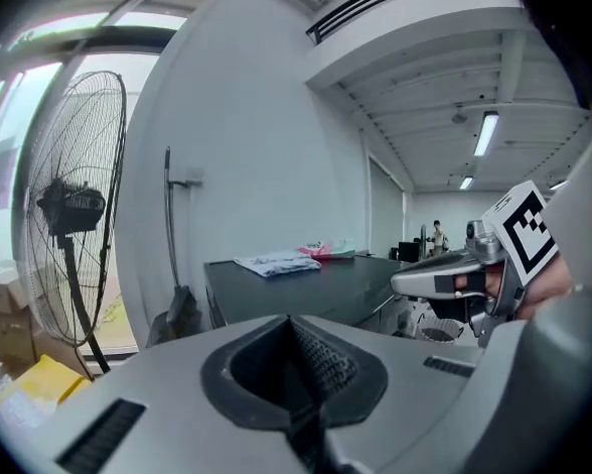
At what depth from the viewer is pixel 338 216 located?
1.639 m

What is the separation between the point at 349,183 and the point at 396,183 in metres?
3.240

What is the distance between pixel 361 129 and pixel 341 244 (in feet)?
7.957

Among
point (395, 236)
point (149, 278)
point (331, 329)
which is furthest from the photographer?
point (395, 236)

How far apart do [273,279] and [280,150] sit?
3.415ft

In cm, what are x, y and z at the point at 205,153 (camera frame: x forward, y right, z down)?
(72.0, -50.6, -47.6)

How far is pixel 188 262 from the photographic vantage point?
2.297ft

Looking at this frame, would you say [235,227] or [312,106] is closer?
[235,227]

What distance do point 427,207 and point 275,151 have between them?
19.131ft

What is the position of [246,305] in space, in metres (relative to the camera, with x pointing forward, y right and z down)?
(0.242, -0.086, 0.118)

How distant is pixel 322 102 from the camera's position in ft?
4.622

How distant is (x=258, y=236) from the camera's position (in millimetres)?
987

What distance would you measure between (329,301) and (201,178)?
2.797 feet

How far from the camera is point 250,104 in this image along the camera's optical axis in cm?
86.1

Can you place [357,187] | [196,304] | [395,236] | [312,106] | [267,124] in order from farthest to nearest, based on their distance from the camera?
[395,236] → [357,187] → [312,106] → [267,124] → [196,304]

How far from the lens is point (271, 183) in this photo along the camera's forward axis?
103.6 cm

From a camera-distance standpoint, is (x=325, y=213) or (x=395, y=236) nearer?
(x=325, y=213)

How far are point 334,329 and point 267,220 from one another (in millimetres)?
988

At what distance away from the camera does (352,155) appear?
187.2 cm

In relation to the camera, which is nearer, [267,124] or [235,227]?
[235,227]

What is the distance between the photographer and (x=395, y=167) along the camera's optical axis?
134.50 inches

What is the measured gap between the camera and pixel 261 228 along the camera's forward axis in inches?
39.30

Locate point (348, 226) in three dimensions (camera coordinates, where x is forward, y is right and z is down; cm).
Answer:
(180.2, 64.2, -12.9)
